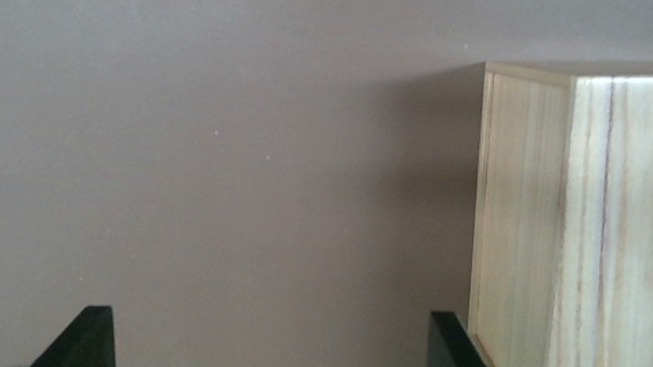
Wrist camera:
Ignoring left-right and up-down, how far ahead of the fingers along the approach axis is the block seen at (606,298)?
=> About 265 millimeters.
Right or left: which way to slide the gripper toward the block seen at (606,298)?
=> I'd say right.
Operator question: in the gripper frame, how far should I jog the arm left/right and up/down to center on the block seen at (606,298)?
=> Shift 258 millimeters right and 92 millimeters down.
